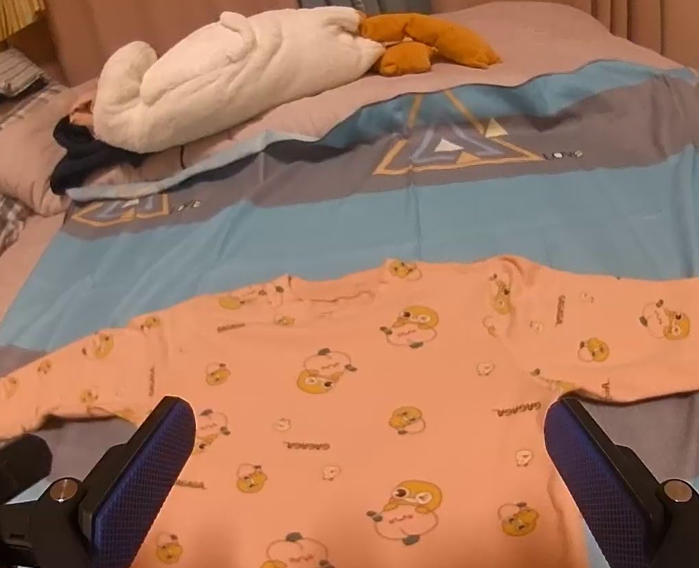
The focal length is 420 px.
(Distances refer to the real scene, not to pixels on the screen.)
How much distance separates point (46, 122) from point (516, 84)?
1.088 m

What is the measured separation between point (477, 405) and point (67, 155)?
0.903 metres

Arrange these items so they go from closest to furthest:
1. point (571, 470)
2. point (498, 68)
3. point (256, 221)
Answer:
point (571, 470) < point (256, 221) < point (498, 68)

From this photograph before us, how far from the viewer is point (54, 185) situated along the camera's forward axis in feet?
2.423

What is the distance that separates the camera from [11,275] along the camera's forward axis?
2.126ft

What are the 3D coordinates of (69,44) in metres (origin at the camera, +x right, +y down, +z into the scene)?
(-1.135, -0.946, 1.212)

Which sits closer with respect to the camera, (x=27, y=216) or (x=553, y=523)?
(x=553, y=523)

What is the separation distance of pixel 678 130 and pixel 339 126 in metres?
0.538

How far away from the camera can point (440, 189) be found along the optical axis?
0.521 meters

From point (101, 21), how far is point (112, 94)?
1.011 meters

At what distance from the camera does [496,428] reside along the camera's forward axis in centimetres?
27.1

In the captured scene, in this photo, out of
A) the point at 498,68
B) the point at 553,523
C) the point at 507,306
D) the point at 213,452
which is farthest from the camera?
the point at 498,68

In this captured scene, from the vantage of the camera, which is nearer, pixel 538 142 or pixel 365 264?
pixel 365 264

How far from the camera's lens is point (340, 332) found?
0.372m

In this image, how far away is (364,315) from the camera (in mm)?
380

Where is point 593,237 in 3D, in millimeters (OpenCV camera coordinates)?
(258, -50, 394)

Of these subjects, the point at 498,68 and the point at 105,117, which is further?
the point at 498,68

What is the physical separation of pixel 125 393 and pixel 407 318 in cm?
28.4

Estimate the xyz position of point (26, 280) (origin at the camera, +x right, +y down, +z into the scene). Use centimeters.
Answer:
(-54.5, -0.4, 56.0)

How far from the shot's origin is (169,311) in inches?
17.49

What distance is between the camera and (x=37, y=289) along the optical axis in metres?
0.550

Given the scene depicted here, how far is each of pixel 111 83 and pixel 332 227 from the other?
511 millimetres

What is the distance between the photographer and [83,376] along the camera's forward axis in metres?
0.397
